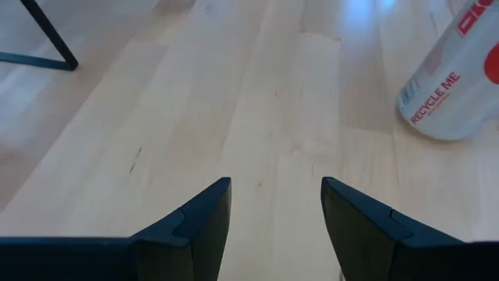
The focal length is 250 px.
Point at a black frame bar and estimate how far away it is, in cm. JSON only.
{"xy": [68, 65], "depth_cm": 25.1}
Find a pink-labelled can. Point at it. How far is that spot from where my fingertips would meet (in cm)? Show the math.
Where the fingertips would meet: pixel (275, 187), depth ≈ 11.0 cm
Pink-labelled can: pixel (447, 100), depth ≈ 18.1 cm
Ahead = object depth − fingertip depth = 18.1 − 11.0 = 7.1 cm
Right of the fingertips ≈ 13.2 cm
Down from the fingertips ≈ -5.0 cm
Straight-line distance = √(ahead² + right² + down²) = √(7.1² + 13.2² + (-5.0)²) = 15.8 cm
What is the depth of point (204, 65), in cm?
26.1
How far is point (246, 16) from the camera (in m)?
0.310
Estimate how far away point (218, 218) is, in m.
0.081
